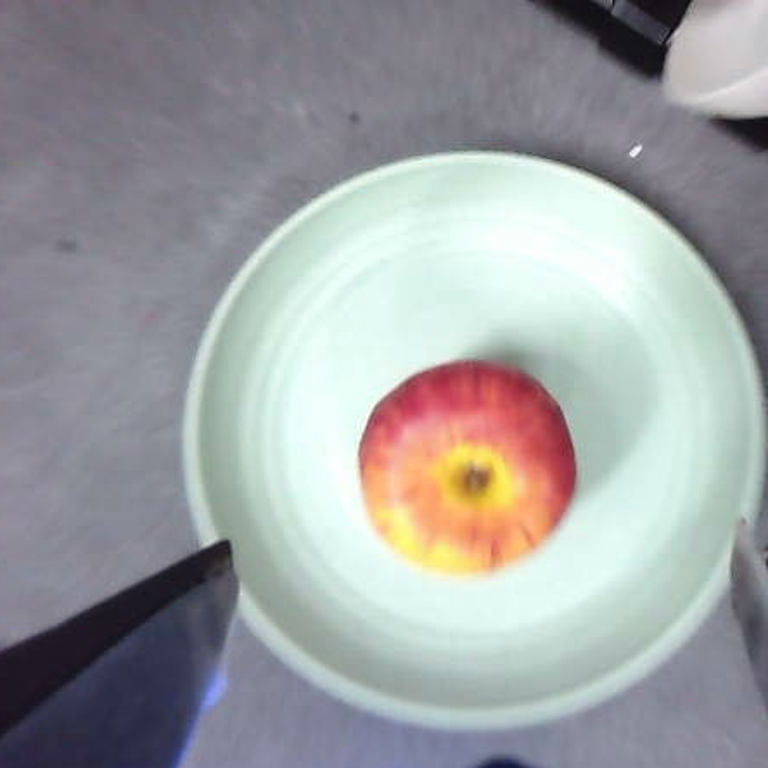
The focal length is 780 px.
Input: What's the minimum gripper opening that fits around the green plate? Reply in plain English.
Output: The green plate has a width of 203 mm.
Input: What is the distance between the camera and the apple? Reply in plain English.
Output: From the lens, the apple is about 229 mm away.
